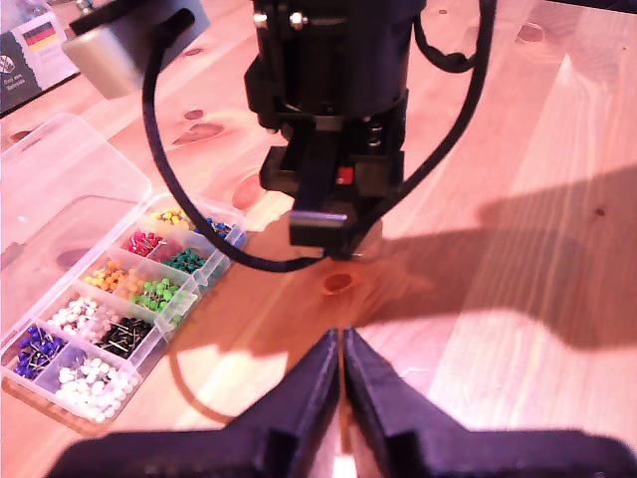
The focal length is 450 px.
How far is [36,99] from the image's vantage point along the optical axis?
1.245 ft

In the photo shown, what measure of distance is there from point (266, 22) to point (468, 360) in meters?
0.167

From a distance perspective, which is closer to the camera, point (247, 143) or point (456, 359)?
point (456, 359)

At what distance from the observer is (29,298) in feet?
0.801

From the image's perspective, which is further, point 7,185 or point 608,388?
point 7,185

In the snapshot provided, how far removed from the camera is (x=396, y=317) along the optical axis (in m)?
0.229

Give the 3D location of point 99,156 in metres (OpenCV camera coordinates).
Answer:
(-0.160, -0.062, 0.321)

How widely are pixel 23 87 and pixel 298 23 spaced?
0.328m

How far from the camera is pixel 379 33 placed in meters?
0.149

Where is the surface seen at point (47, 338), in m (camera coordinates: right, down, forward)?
(-0.133, 0.045, 0.217)

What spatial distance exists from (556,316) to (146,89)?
21.0 cm

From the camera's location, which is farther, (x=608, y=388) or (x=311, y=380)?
(x=608, y=388)

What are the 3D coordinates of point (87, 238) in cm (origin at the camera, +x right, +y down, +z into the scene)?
(-14.3, -0.4, 27.2)

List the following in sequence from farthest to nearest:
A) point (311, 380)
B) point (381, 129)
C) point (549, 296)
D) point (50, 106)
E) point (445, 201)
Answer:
1. point (50, 106)
2. point (445, 201)
3. point (549, 296)
4. point (381, 129)
5. point (311, 380)

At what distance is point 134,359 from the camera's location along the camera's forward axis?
0.681 feet

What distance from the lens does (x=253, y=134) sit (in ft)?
1.103

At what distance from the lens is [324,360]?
108mm

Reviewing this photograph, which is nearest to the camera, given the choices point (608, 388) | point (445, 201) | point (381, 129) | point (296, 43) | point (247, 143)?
point (296, 43)

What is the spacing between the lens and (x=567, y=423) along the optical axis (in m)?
0.192

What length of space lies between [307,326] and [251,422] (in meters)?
0.146

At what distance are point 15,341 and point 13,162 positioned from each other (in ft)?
0.321

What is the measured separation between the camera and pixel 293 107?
0.171 meters

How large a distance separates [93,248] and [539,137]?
0.300 metres
